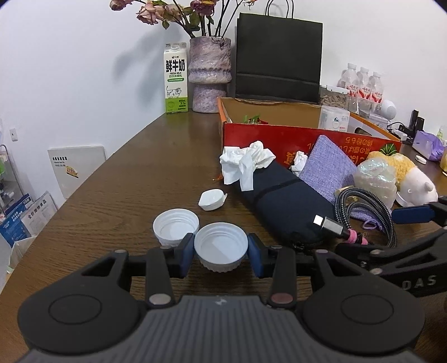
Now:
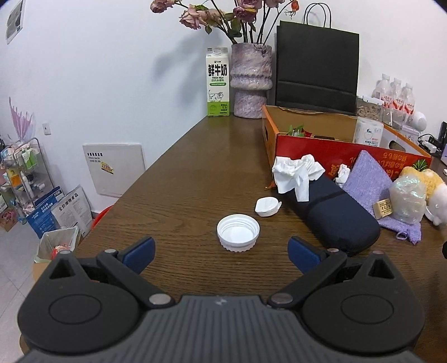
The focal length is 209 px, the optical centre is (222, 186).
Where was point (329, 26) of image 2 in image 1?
[291, 16]
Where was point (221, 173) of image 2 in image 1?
[169, 168]
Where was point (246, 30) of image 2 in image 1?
[204, 23]
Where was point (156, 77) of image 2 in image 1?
[117, 76]
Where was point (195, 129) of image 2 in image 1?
[151, 126]
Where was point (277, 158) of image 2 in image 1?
[225, 148]
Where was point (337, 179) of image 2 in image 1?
[292, 167]
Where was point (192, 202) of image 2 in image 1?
[135, 199]
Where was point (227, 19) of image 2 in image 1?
[186, 13]
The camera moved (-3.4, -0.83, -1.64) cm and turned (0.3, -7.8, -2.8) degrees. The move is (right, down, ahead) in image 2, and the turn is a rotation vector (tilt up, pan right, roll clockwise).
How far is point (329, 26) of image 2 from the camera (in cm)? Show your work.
In image 1: (291, 16)
Lens distortion: too large to triangulate
Depth ≈ 48.8 cm
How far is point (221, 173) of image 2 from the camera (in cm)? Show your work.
In image 1: (169, 168)
Lens distortion: small
Without the rotation = (169, 168) rotated by (-0.3, 7.8, 2.8) degrees = (199, 168)
Disparity in x = 199 − 221 = -22 px
Pixels from centre = 199 − 222 = -23 px
Depth = (focal length × move right − pixels from centre × move ahead) / disparity = (209 × (-3.4) − (-23) × (-1.64)) / (-22) = (-710.6 − 37.72) / (-22) = -748.32 / (-22) = 34.0 cm
